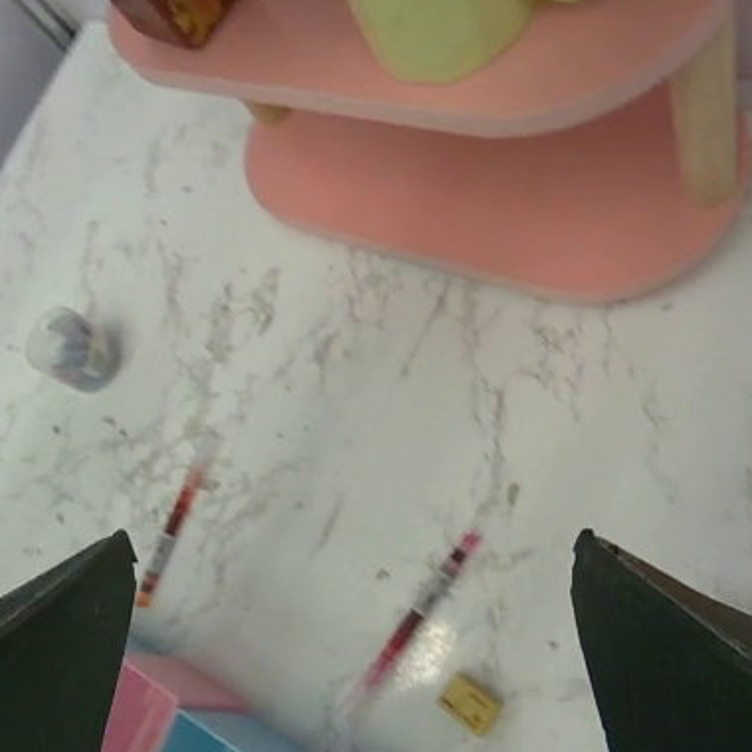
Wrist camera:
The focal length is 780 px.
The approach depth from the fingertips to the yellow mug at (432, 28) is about 28.0 cm.
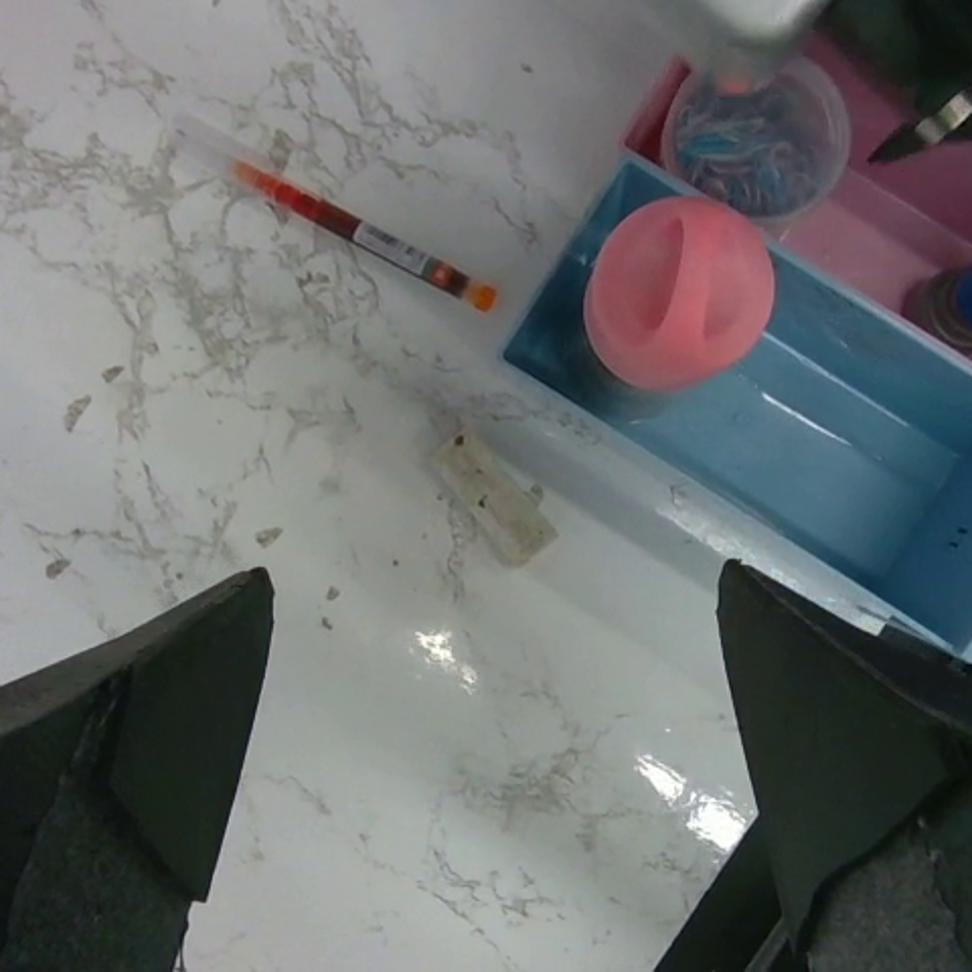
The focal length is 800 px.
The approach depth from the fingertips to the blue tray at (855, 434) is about 12.7 cm.
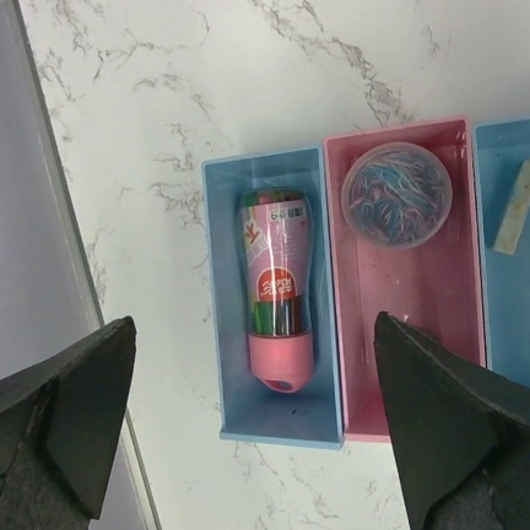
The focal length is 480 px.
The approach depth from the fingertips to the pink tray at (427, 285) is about 11.0 cm.
